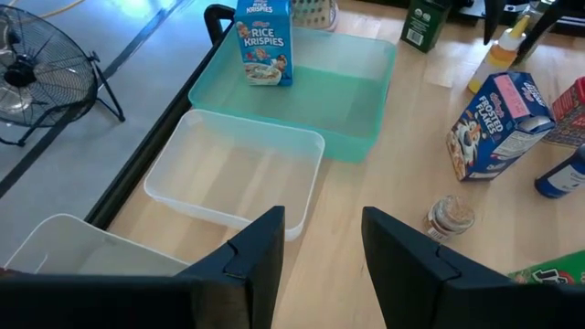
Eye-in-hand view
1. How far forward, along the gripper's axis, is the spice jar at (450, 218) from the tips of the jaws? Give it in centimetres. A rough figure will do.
18 centimetres
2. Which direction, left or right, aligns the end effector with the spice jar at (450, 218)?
right
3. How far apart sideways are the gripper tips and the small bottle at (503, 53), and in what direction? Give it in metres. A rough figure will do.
right: 0.27 metres
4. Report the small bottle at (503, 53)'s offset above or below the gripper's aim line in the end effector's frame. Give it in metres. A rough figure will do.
up: 0.07 metres
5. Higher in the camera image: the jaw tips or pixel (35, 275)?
the jaw tips
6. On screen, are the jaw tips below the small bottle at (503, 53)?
yes
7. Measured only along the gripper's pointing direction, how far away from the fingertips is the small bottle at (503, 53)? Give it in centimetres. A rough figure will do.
33 centimetres
